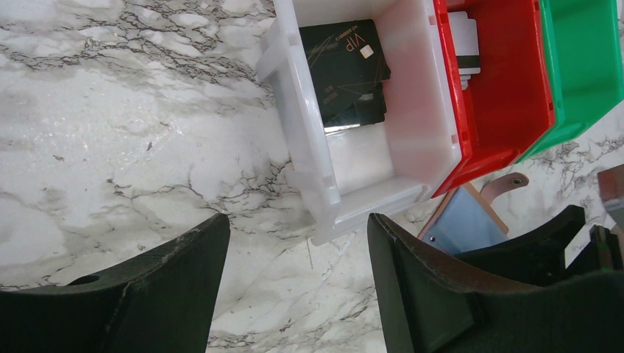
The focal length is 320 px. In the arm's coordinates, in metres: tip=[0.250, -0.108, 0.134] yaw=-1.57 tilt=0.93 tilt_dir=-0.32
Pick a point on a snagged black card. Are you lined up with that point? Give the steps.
Snagged black card: pixel (349, 70)
Spot straight below the gripper: (246, 202)
Offset right in the image ≈ 0.078 m
Offset up in the image ≈ 0.108 m
Image right, in the arm's axes = (cos(yaw), sin(yaw)) = (cos(-1.57), sin(-1.57)) = (0.001, -1.000)
Image up, in the arm's axes = (-sin(yaw), cos(yaw)) = (1.000, 0.001)
Move = offset right × image right + offset up × image up = 0.078 × (0.001, -1.000) + 0.108 × (1.000, 0.001) = (0.108, -0.078) m
New position = tip + move = (0.250, -0.108) + (0.108, -0.078) = (0.358, -0.186) m
Distance to move = √(0.108² + (-0.078)²) = 0.133 m
Lined up (within 0.02 m)? 0.133 ≥ 0.02, so no
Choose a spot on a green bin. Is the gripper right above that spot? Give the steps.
Green bin: pixel (579, 21)
Spot straight below the gripper: (246, 202)
Offset right in the image ≈ 0.348 m
Offset up in the image ≈ 0.187 m
Image right, in the arm's axes = (cos(yaw), sin(yaw)) = (cos(-1.57), sin(-1.57)) = (0.001, -1.000)
Image up, in the arm's axes = (-sin(yaw), cos(yaw)) = (1.000, 0.001)
Move = offset right × image right + offset up × image up = 0.348 × (0.001, -1.000) + 0.187 × (1.000, 0.001) = (0.187, -0.348) m
New position = tip + move = (0.250, -0.108) + (0.187, -0.348) = (0.437, -0.456) m
Distance to move = √(0.187² + (-0.348)²) = 0.395 m
Lined up (within 0.02 m)? 0.395 ≥ 0.02, so no
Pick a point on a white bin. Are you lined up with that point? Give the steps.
White bin: pixel (419, 143)
Spot straight below the gripper: (246, 202)
Offset right in the image ≈ 0.138 m
Offset up in the image ≈ 0.049 m
Image right, in the arm's axes = (cos(yaw), sin(yaw)) = (cos(-1.57), sin(-1.57)) = (0.001, -1.000)
Image up, in the arm's axes = (-sin(yaw), cos(yaw)) = (1.000, 0.001)
Move = offset right × image right + offset up × image up = 0.138 × (0.001, -1.000) + 0.049 × (1.000, 0.001) = (0.049, -0.138) m
New position = tip + move = (0.250, -0.108) + (0.049, -0.138) = (0.299, -0.246) m
Distance to move = √(0.049² + (-0.138)²) = 0.146 m
Lined up (within 0.02 m)? 0.146 ≥ 0.02, so no
